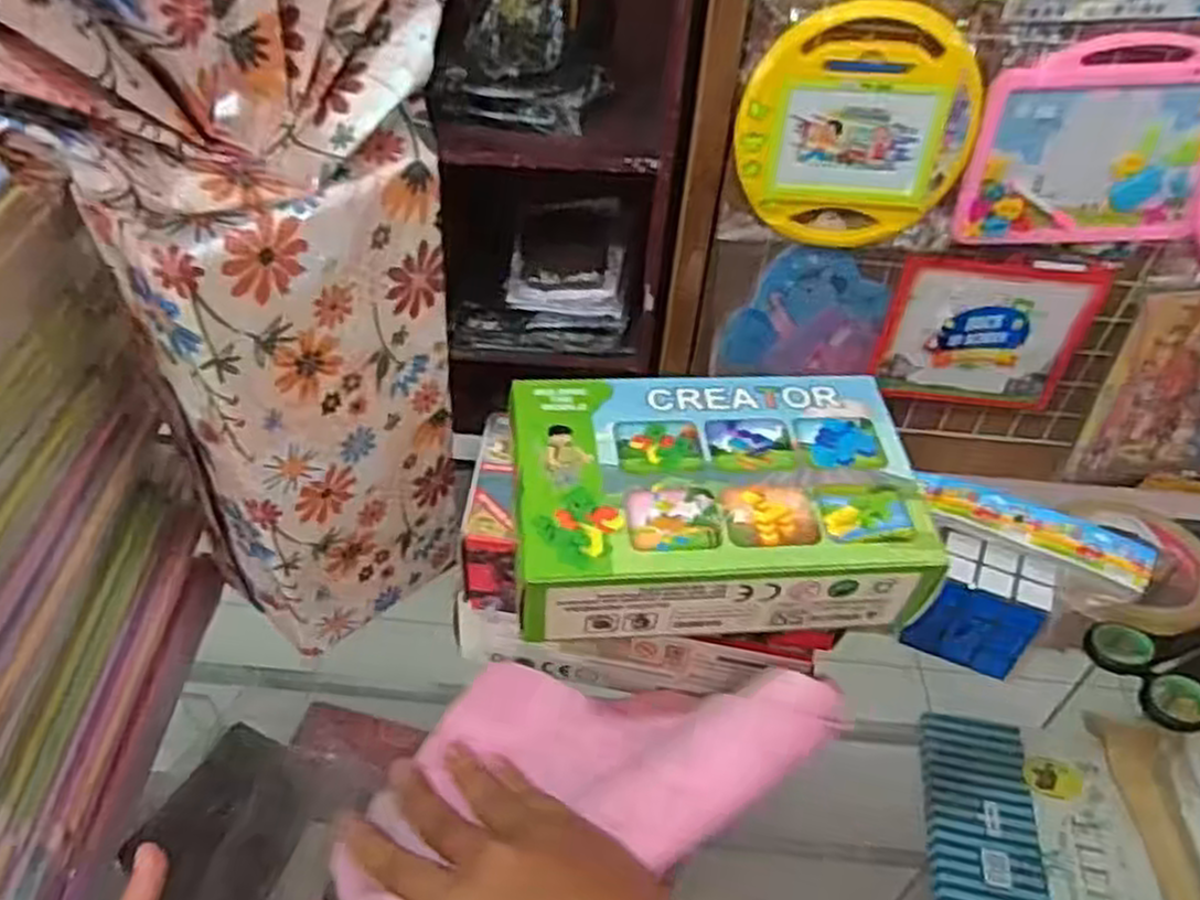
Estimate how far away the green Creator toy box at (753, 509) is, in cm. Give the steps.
Endpoints: (515, 519), (927, 506)
Actual size ~ 15.8 cm
Size in the image = sqrt((927 - 515)**2 + (519 - 506)**2) = 412 px
Focal length ~ 860 px
Depth = focal length * actual size / size in the image = 860 * 15.8 / 412 = 33.0 cm
